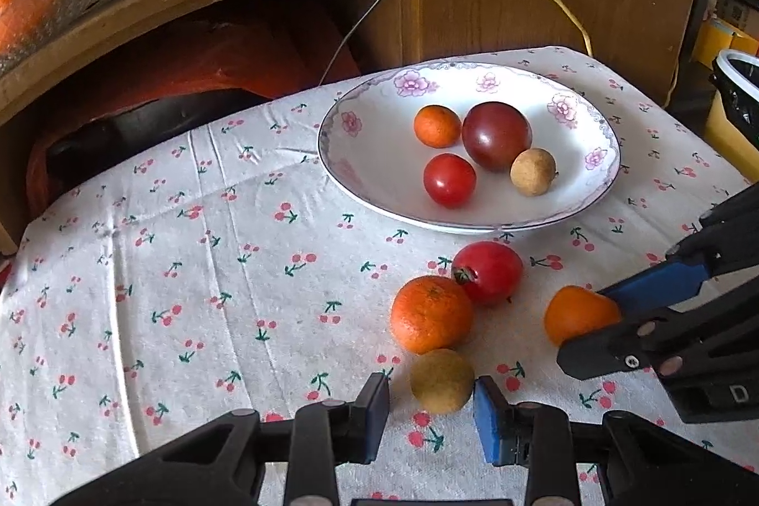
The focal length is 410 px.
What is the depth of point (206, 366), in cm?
16.9
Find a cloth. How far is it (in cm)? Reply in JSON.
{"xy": [150, 291], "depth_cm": 19.3}
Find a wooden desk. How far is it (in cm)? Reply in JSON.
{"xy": [483, 9], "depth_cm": 31.2}
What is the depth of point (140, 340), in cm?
17.4
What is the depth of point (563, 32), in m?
0.361
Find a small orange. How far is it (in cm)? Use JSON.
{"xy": [578, 313], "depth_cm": 15.8}
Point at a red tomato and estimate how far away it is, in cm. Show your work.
Pixel: (489, 271)
Endpoints: (468, 245), (510, 296)
Apparent size = sqrt((510 - 468)^2 + (296 - 245)^2) = 66 px
Real size ≈ 2.9 cm
Distance from the camera = focal length * real size / apparent size = 410 * 2.9 / 66 = 18.0 cm
